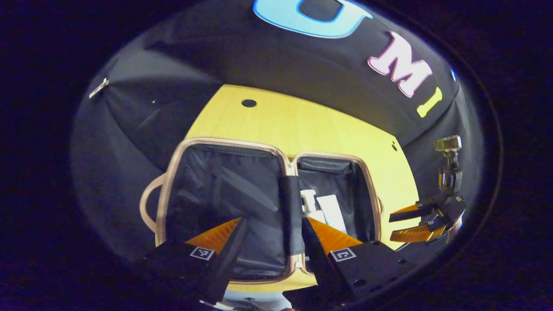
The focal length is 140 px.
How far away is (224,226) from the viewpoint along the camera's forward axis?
0.360 ft

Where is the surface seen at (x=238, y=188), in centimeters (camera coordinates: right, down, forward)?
(-7.2, 6.6, 25.3)

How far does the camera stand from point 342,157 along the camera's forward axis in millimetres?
313

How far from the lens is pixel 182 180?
230mm

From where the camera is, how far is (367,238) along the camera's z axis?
221mm

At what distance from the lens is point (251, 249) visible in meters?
0.189

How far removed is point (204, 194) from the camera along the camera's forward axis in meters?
0.238

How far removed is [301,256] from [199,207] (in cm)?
21.1

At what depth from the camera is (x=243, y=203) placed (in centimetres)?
23.9

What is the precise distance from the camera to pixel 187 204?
0.213 metres

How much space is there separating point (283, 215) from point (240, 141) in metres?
0.187

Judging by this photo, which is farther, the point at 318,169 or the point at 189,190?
the point at 318,169

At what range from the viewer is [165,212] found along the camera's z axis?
17.4 cm

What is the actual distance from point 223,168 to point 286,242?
205 millimetres

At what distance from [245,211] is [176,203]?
0.458 ft

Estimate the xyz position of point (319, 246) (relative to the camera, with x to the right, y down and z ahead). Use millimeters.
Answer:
(32, 75, 80)

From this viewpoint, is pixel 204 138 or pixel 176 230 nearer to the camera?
pixel 176 230

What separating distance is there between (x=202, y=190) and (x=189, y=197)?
33mm

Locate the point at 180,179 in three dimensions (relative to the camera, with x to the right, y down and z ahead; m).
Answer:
(-0.193, 0.048, 0.228)

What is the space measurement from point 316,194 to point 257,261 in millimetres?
211

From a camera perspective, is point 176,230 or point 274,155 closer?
point 176,230
